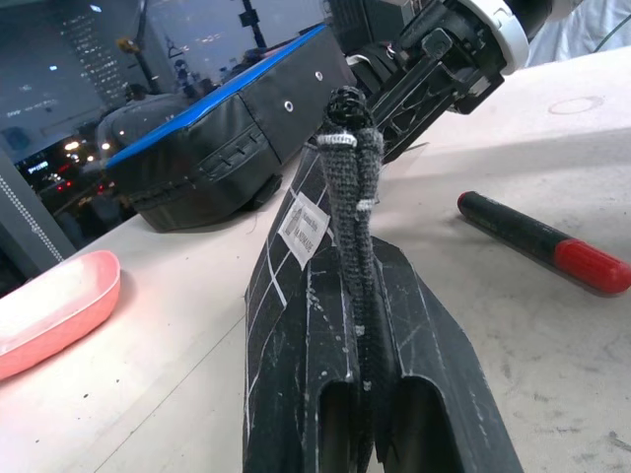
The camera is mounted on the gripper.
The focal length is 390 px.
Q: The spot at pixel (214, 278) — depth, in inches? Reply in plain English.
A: The camera is separated from the spot at pixel (214, 278) by 13.6 inches.
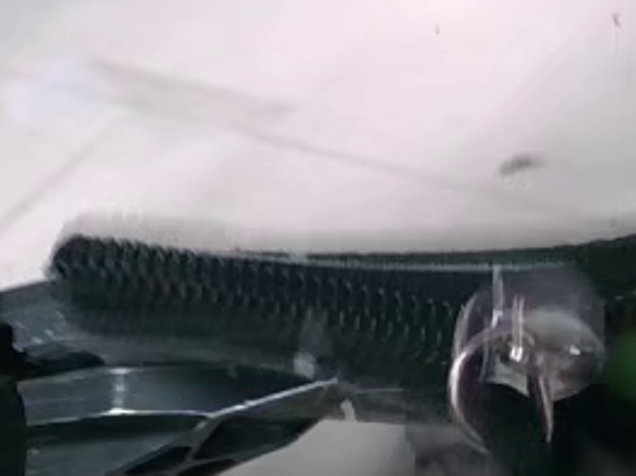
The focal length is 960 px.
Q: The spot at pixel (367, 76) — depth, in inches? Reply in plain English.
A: The camera is separated from the spot at pixel (367, 76) by 15.0 inches.
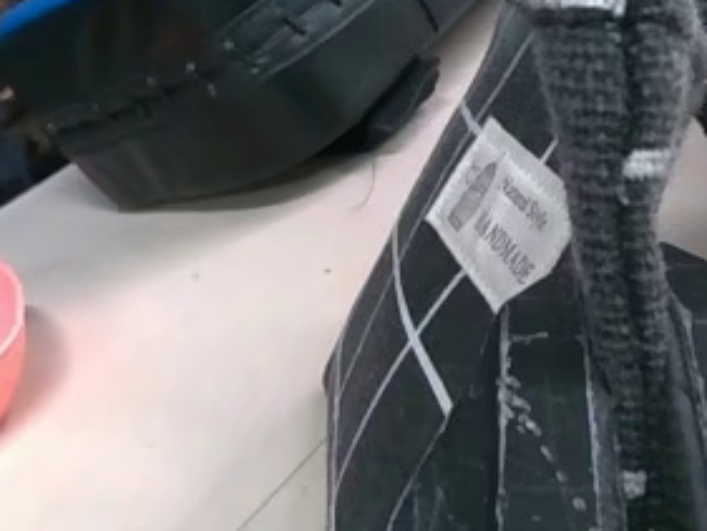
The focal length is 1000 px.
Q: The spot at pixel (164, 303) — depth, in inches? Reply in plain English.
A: The camera is separated from the spot at pixel (164, 303) by 16.2 inches.
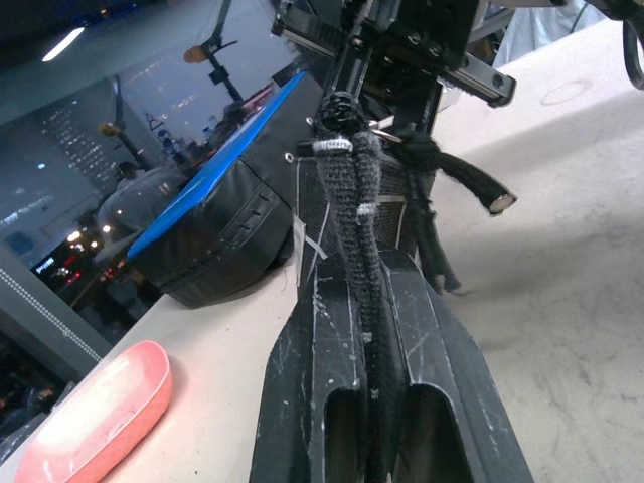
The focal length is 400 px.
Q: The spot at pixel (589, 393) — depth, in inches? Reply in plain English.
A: The camera is separated from the spot at pixel (589, 393) by 6.4 inches.
